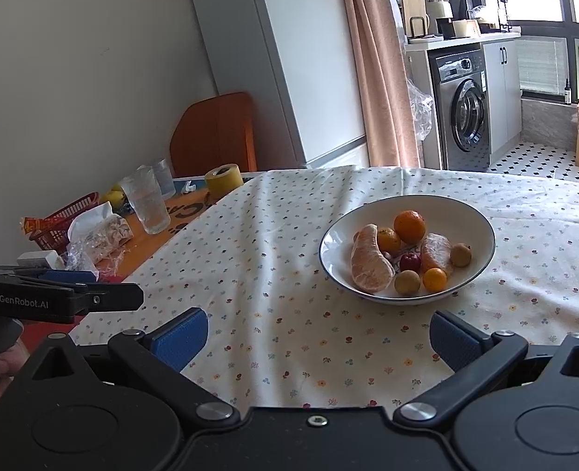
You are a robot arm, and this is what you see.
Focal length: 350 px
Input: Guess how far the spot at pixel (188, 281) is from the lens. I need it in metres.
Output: About 0.492 metres
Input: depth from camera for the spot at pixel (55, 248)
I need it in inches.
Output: About 28.7 inches
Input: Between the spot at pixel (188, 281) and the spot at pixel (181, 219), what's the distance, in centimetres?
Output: About 25.4 centimetres
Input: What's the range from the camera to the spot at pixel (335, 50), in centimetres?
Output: About 117.0 centimetres
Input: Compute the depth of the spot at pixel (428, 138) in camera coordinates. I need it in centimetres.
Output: About 161.1 centimetres
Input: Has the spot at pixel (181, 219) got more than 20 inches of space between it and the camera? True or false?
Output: True
